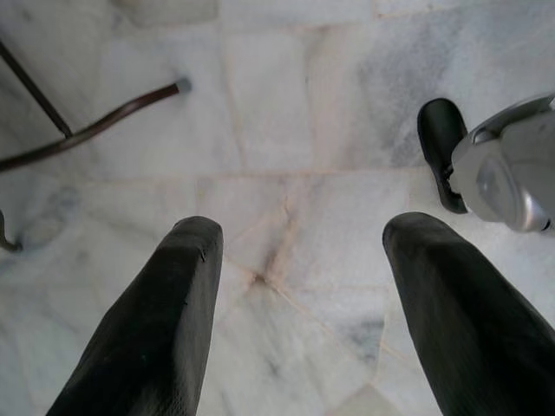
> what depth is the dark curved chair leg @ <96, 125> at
By my estimate, the dark curved chair leg @ <96, 125> is 61.5 cm from the camera.
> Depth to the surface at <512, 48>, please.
The range from the camera to the surface at <512, 48> is 53.6 cm.
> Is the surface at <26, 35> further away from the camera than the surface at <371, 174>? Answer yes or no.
yes
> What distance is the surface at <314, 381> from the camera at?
The distance between the camera and the surface at <314, 381> comes out to 73.9 cm.
